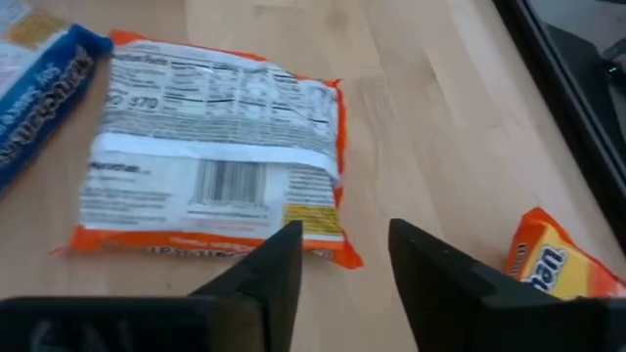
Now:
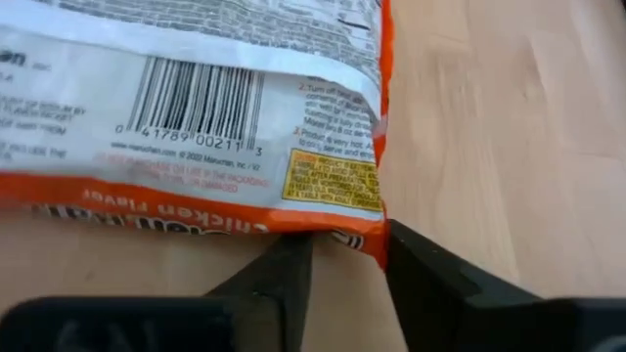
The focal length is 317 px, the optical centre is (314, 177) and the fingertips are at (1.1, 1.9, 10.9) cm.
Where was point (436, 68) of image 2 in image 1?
[361, 93]
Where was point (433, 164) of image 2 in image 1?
[369, 160]
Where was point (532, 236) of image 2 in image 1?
[446, 197]
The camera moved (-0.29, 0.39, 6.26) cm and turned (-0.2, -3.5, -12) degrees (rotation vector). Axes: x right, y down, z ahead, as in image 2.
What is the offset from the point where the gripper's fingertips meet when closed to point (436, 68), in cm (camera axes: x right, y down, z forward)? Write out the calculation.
Match in image 1: (361, 93)
Lens distortion: small
Without the rotation = (361, 93) rotated by (0.2, 3.5, 12) degrees = (398, 105)
Disparity in x = 398 - 436 = -38 px
Pixels from centre = 398 - 314 = 84 px
Depth = (focal length * move right - pixels from centre * move ahead) / disparity = (317 * (-0.29) - 84 * 6.26) / (-38) = (-91.93 - 525.84) / (-38) = -617.77 / (-38) = 16.3 cm
Right of the camera = (x - centre x) * depth / focal length = (436 - 314) * 16.3 / 317 = 6.3 cm
Down from the camera = (y - centre y) * depth / focal length = (68 - 177) * 16.3 / 317 = -5.6 cm
From the fingertips = (right, down, depth) - fingertips = (6.3, -5.6, 16.3) - (1.1, 1.9, 10.9) = (5.2, -7.5, 5.4) cm
Would the fingertips close on that exact spot? no
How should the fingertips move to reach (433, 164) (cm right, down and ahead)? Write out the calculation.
Match in image 1: (369, 160)
Lens distortion: small
Without the rotation = (369, 160) rotated by (0.2, 3.5, 12) degrees = (392, 173)
Disparity in x = 392 - 433 = -41 px
Pixels from centre = 392 - 314 = 78 px
Depth = (focal length * move right - pixels from centre * move ahead) / disparity = (317 * (-0.29) - 78 * 6.26) / (-41) = (-91.93 - 488.28) / (-41) = -580.21 / (-41) = 14.2 cm
Right of the camera = (x - centre x) * depth / focal length = (433 - 314) * 14.2 / 317 = 5.3 cm
Down from the camera = (y - centre y) * depth / focal length = (164 - 177) * 14.2 / 317 = -0.6 cm
From the fingertips = (right, down, depth) - fingertips = (5.3, -0.6, 14.2) - (1.1, 1.9, 10.9) = (4.2, -2.5, 3.3) cm
Would the fingertips close on that exact spot? no
